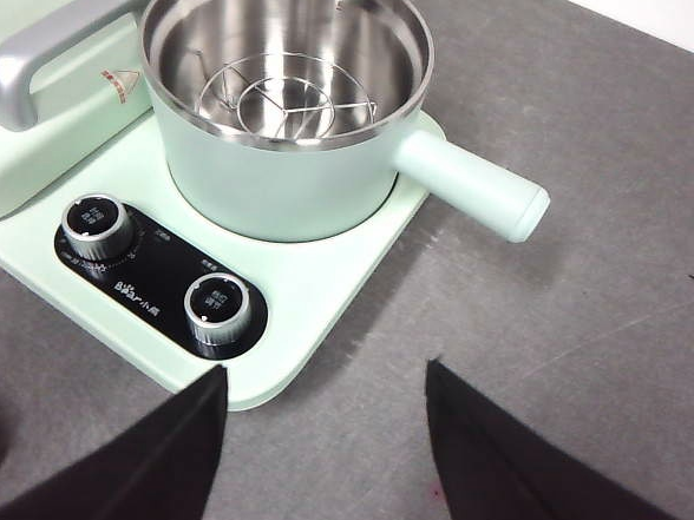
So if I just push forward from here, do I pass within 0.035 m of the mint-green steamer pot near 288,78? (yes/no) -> No
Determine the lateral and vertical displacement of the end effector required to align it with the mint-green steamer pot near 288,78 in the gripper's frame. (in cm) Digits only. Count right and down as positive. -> (-2.4, -5.3)
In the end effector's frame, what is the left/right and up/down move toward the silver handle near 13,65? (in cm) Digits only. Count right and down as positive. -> (-16.4, -6.3)
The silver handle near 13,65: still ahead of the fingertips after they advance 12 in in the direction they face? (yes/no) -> No
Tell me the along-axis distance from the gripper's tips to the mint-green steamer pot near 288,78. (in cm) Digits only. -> 25.9
